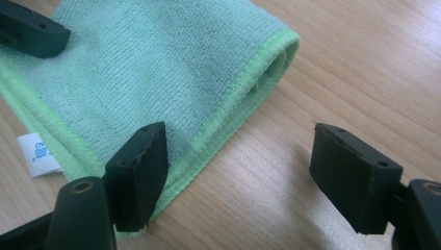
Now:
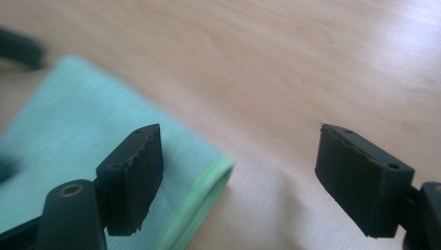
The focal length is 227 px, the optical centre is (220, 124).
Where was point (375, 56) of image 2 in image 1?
out of view
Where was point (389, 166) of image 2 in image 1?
on the gripper
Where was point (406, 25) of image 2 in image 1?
out of view
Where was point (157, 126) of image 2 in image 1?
on the gripper
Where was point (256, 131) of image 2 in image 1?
[338, 11]
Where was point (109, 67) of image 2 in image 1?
out of view
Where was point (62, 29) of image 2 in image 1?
out of view
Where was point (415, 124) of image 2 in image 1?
out of view
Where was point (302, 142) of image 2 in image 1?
[383, 23]
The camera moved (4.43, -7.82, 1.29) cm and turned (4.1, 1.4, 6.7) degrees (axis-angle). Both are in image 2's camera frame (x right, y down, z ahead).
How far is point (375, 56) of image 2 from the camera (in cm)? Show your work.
In image 1: out of view, so can't triangulate
Estimated depth ~ 17.2 cm
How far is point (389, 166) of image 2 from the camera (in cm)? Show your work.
In image 1: it moves with the camera, so can't triangulate
Estimated depth ~ 6.5 cm
